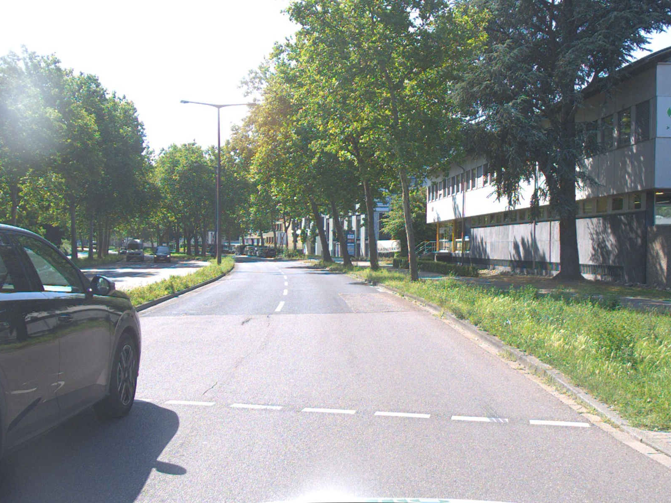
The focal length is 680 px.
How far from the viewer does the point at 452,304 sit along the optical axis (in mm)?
14392

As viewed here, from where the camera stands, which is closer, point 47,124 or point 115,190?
point 47,124

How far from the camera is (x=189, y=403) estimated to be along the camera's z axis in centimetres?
661

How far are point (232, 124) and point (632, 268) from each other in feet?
140

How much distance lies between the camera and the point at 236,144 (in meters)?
59.8

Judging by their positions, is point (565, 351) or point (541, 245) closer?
point (565, 351)

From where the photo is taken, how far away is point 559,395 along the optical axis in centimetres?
681

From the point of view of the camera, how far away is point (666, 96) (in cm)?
2605

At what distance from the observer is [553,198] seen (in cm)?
2579

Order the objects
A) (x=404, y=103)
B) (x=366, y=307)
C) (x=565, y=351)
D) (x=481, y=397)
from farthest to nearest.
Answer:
(x=404, y=103)
(x=366, y=307)
(x=565, y=351)
(x=481, y=397)

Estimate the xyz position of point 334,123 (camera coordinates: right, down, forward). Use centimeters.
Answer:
(-4, -485, 2676)

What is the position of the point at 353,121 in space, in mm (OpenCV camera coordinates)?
(699, -4808, 26155)

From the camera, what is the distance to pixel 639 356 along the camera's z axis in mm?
7454

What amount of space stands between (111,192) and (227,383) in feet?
223

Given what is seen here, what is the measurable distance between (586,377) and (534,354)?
1.62m

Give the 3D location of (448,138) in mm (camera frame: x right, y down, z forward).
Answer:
(3925, -3768, 23457)

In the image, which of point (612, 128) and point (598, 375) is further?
point (612, 128)

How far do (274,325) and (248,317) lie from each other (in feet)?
6.48

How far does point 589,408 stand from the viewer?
6.22m

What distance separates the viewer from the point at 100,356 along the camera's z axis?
549 centimetres

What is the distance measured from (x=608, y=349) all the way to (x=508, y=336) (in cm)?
210

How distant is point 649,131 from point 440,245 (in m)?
47.6

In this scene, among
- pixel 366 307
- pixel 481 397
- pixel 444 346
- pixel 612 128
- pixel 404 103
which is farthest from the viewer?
pixel 612 128
